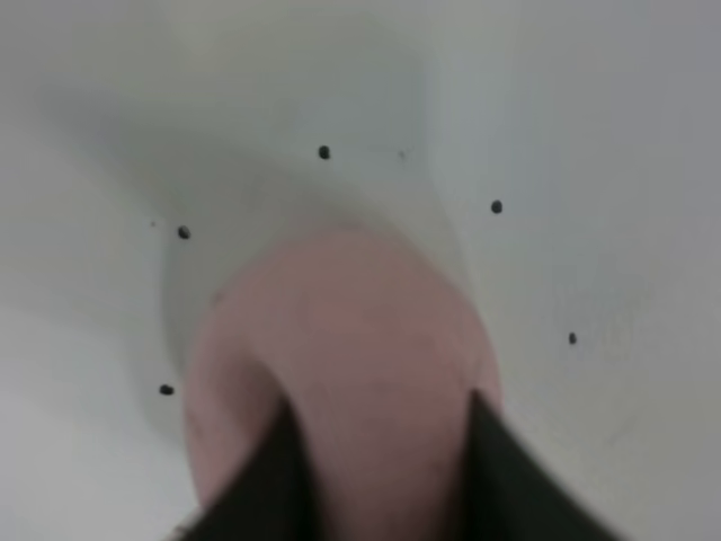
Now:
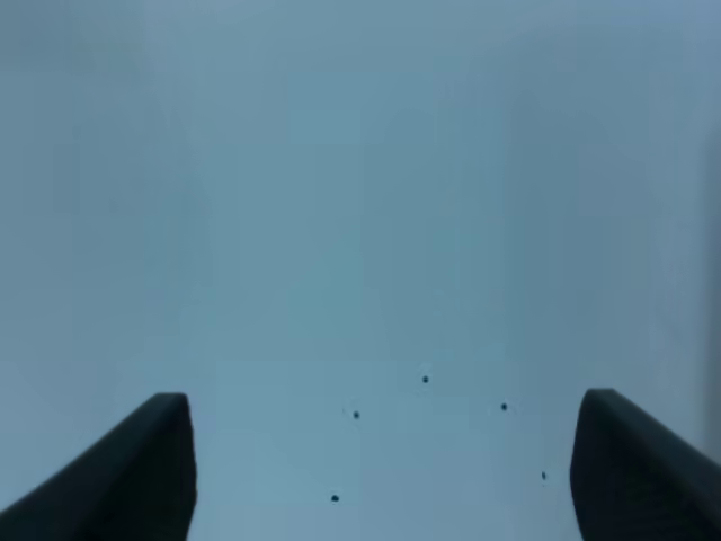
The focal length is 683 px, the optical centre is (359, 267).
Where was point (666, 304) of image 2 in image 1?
out of view
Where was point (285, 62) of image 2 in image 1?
out of view
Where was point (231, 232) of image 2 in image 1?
out of view
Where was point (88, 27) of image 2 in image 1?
out of view
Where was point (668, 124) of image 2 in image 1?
out of view
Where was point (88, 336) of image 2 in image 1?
out of view
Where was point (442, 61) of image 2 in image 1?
out of view
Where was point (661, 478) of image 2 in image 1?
on the gripper
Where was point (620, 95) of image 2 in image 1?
out of view
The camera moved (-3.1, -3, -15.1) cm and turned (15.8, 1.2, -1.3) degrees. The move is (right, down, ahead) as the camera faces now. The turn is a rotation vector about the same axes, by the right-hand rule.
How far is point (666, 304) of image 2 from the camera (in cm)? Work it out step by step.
Same point in image 1: out of view, so can't triangulate
Depth ≈ 28.2 cm
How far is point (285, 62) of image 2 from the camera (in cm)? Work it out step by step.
Same point in image 1: out of view, so can't triangulate
Depth ≈ 26.4 cm
